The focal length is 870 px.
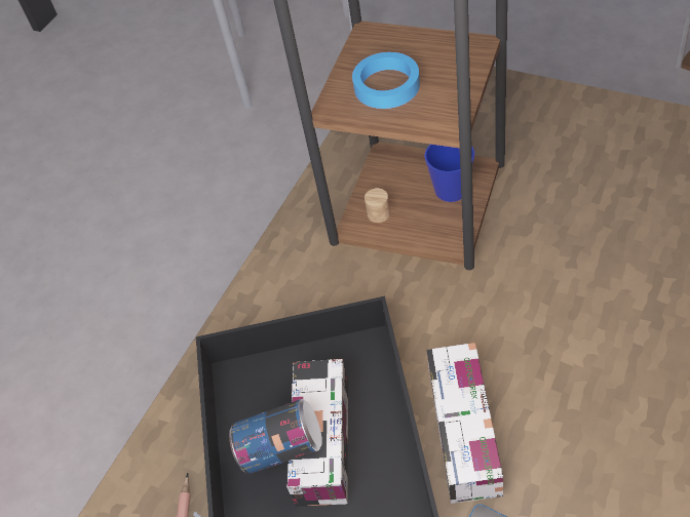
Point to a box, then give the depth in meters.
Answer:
[464,424], 1.218 meters

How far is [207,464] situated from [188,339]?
1102mm

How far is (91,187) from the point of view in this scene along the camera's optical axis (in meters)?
2.699

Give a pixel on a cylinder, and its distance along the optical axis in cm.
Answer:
[377,205], 149.9 cm

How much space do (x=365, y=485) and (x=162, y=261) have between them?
4.531ft

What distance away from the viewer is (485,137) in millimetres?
1648

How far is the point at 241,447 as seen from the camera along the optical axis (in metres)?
1.180

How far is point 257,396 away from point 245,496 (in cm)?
16.4

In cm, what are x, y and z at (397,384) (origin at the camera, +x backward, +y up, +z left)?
(-134.3, -19.4, -8.1)

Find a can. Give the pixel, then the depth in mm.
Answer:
(275, 436), 1172 mm

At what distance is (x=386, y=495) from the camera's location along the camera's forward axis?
1.234m

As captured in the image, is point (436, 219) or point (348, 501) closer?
point (348, 501)

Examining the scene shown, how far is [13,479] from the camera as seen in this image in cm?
211.4

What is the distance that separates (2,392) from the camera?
7.461 ft

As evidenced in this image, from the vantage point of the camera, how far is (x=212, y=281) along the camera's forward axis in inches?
94.83

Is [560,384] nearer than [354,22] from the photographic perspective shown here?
Yes

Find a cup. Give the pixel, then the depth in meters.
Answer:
(445, 162), 1.551 meters

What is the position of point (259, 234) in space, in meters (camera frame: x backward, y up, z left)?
(-2.492, 0.069, 0.244)

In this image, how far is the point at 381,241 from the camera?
1.507m

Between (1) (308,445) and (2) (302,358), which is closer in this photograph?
(1) (308,445)

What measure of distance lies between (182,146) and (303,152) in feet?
1.297
